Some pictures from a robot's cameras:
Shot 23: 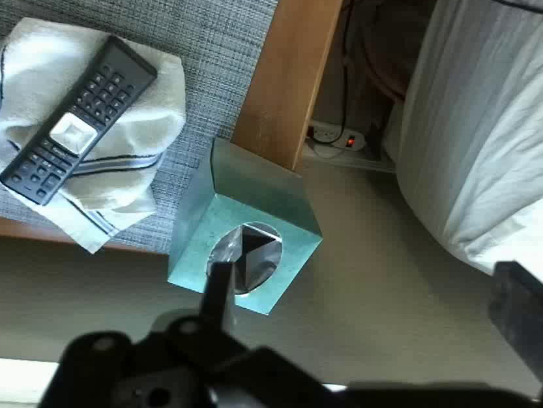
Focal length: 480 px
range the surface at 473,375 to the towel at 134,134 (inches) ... 21
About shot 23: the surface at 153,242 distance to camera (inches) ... 23
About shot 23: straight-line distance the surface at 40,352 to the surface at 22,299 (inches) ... 3
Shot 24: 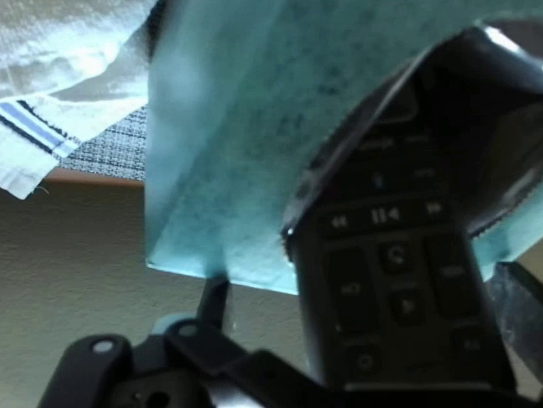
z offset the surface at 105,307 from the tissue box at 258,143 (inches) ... 8
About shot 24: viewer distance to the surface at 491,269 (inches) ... 6
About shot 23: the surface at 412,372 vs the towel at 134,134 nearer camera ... towel at 134,134
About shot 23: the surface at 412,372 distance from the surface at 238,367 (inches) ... 24
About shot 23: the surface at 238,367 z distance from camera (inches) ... 4
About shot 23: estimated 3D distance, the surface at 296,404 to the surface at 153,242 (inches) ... 21
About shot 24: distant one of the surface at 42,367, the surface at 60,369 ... surface at 42,367
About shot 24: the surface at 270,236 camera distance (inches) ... 5
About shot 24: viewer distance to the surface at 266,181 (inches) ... 4
